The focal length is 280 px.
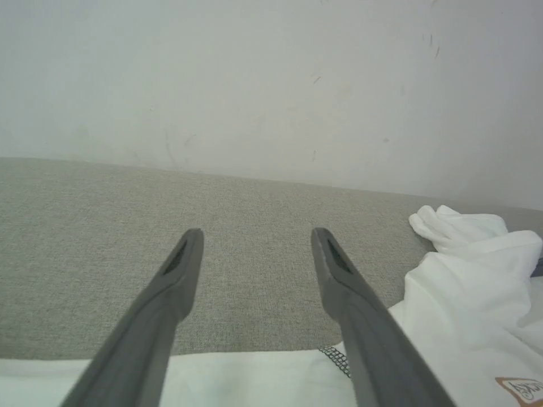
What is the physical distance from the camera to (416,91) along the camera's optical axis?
46.8 cm

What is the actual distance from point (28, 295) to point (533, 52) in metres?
0.722

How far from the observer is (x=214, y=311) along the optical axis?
7.46 inches

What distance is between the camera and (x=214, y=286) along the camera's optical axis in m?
0.207

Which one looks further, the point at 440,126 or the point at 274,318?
the point at 440,126

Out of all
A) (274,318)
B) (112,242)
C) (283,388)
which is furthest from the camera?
(112,242)

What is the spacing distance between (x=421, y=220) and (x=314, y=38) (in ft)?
0.991

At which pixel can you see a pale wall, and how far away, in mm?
[245, 84], 444 mm

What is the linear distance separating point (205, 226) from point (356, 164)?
37.8 centimetres

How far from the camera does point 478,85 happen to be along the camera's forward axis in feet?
1.534

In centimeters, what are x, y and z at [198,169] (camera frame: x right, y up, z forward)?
(-14.3, 6.5, 53.5)

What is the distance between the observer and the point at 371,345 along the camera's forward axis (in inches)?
2.48

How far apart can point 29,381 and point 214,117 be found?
41.7 centimetres

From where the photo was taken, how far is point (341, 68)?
437 millimetres

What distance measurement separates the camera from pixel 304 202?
34.1 centimetres

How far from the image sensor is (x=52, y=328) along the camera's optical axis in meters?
0.162

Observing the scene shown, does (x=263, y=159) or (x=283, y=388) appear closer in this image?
(x=283, y=388)

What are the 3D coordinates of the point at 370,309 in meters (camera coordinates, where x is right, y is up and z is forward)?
(0.025, -0.027, 0.070)
